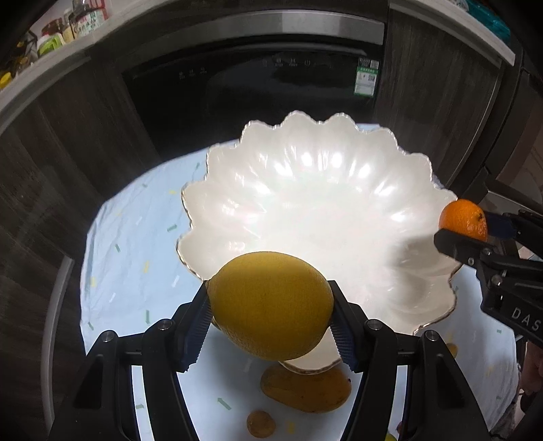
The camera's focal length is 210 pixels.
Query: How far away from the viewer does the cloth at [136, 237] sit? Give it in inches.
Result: Its depth is about 10 inches.
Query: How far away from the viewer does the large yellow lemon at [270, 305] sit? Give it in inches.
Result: Its depth is about 3 inches.
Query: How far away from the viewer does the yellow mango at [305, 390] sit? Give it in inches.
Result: Its depth is about 5 inches.
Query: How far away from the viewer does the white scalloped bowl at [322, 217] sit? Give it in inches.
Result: Its depth is about 9 inches.
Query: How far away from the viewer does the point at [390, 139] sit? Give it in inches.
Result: Its depth is about 9 inches.
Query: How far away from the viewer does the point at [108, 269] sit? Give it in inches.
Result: Its depth is about 9 inches.
